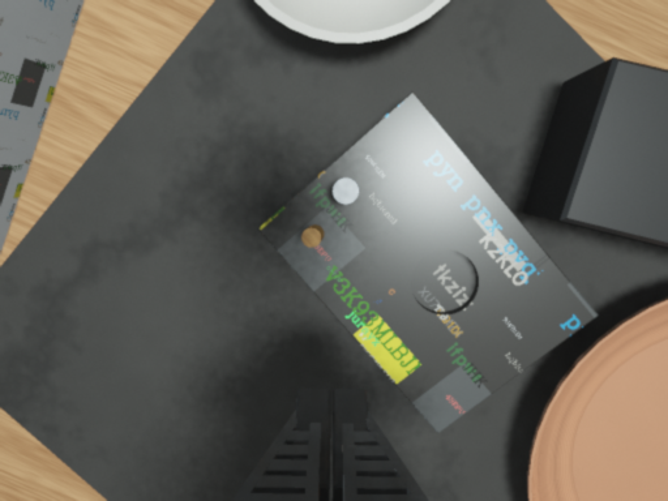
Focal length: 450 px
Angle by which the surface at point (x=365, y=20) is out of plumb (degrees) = 40
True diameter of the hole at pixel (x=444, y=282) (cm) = 2.5
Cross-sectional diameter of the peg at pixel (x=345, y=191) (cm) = 0.9
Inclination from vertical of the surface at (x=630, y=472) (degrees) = 90
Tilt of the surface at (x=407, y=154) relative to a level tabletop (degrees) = 0
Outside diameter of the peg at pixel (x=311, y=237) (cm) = 0.7
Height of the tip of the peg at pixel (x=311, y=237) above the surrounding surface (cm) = 1.2
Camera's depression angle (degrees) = 81
